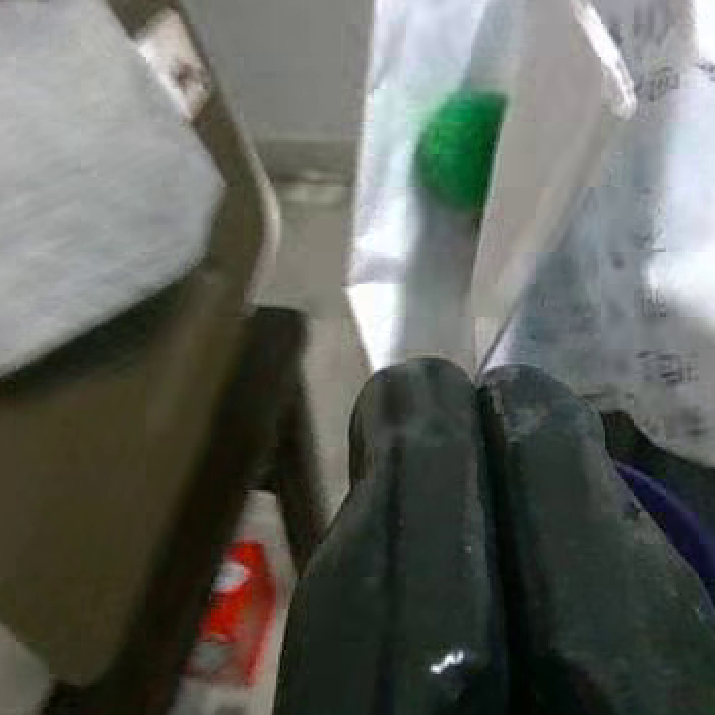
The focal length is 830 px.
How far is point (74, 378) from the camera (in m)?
0.329
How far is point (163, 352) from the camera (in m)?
0.397
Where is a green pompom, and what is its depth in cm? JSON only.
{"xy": [458, 145], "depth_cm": 13.4}
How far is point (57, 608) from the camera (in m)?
0.310
